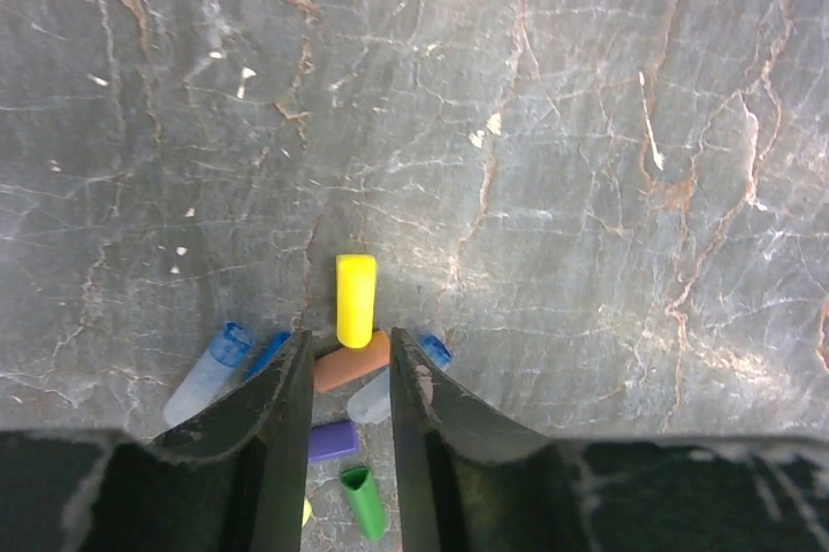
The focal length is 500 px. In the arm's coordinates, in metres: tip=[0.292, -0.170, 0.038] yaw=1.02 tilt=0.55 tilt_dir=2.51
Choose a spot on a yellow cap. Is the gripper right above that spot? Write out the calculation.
Yellow cap: pixel (355, 265)
Going straight down, the gripper lands at: (349, 315)
Gap right in the picture ≈ 0.003 m
Gap up in the picture ≈ 0.017 m
Picture right, in the arm's axes = (cos(yaw), sin(yaw)) = (cos(1.02), sin(1.02)) = (0.523, 0.852)
Picture up, in the arm's axes = (-sin(yaw), cos(yaw)) = (-0.852, 0.523)
Move = gap right × picture right + gap up × picture up = 0.003 × (0.523, 0.852) + 0.017 × (-0.852, 0.523) = (-0.013, 0.011) m
Goal = tip + move = (0.292, -0.170) + (-0.013, 0.011) = (0.279, -0.159) m
Length of the move = √((-0.013)² + 0.011²) = 0.017 m
Lined up (within 0.02 m)? 0.017 < 0.02, so yes
